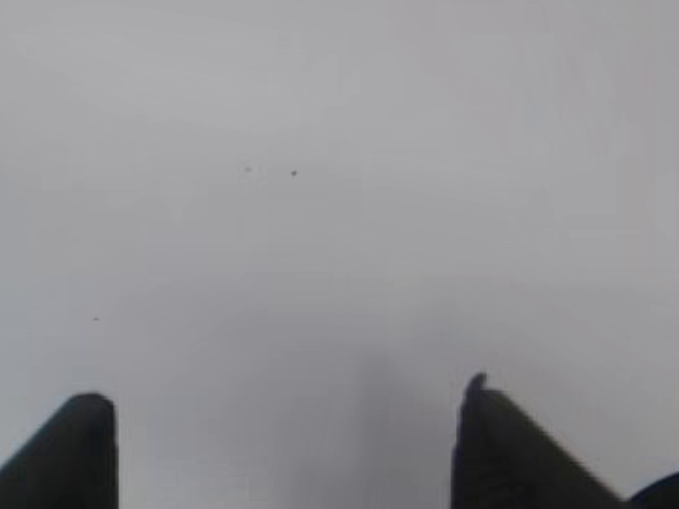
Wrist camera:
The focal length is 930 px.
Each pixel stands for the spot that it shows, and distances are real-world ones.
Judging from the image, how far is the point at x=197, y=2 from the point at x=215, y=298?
Roughly 3.8 inches in a straight line.
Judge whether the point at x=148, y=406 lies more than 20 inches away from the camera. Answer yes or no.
no
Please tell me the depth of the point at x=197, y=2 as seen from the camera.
Around 11.5 inches.
